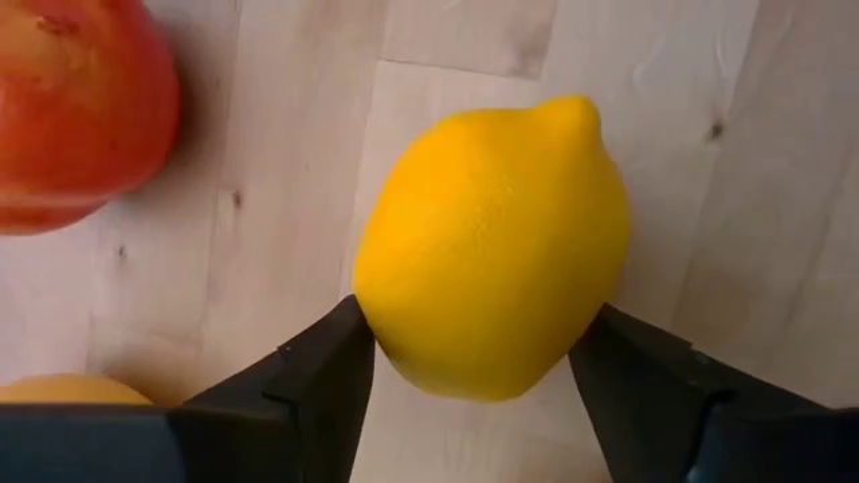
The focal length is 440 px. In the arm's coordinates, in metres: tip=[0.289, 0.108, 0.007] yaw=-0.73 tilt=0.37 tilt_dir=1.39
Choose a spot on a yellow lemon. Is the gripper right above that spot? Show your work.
Yellow lemon: pixel (497, 240)
Going straight down, the gripper lands at: (473, 321)
Gap right in the picture: about 0.008 m
Gap up in the picture: about 0.021 m
Picture right, in the arm's axes = (cos(yaw), sin(yaw)) = (cos(-0.73), sin(-0.73)) = (0.745, -0.667)
Picture up, in the arm's axes = (-sin(yaw), cos(yaw)) = (0.667, 0.745)
Move = gap right * picture right + gap up * picture up = 0.008 * (0.745, -0.667) + 0.021 * (0.667, 0.745) = (0.020, 0.010) m
New position = tip + move = (0.289, 0.108) + (0.020, 0.010) = (0.309, 0.118) m
Distance to move = sqrt(0.020^2 + 0.010^2) = 0.022 m
Lined up (within 0.02 m)? 0.022 >= 0.02, so no
